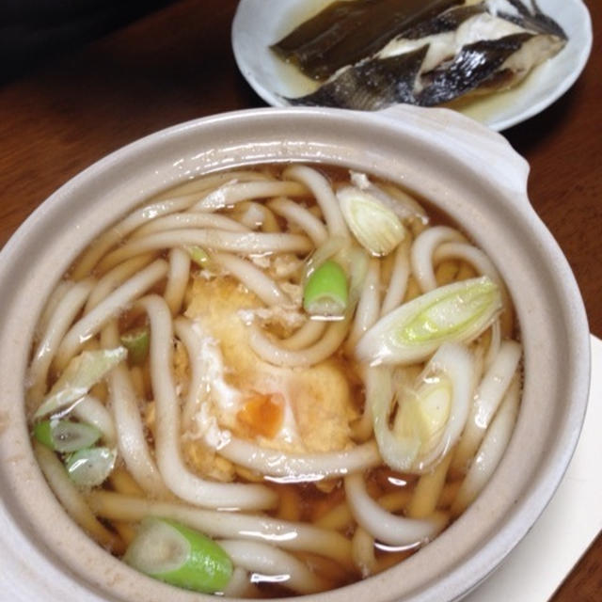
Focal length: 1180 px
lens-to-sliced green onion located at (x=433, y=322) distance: 0.38 m
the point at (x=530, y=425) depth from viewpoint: 0.34 m
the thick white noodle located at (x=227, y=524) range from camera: 0.35 m
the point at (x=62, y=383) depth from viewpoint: 0.37 m
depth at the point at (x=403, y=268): 0.40 m
